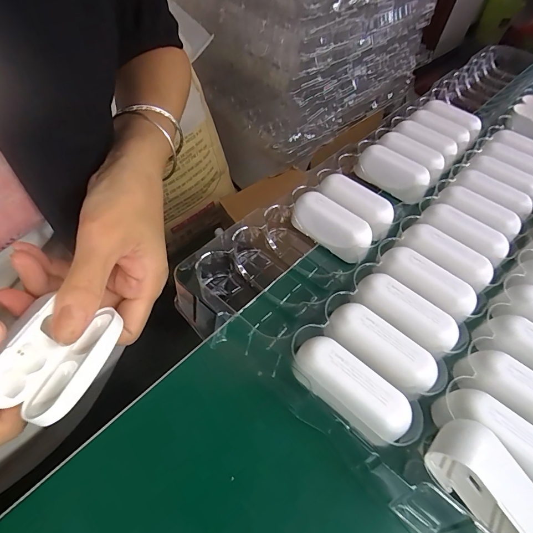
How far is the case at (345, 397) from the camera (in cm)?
17.2
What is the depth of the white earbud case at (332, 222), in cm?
24.2
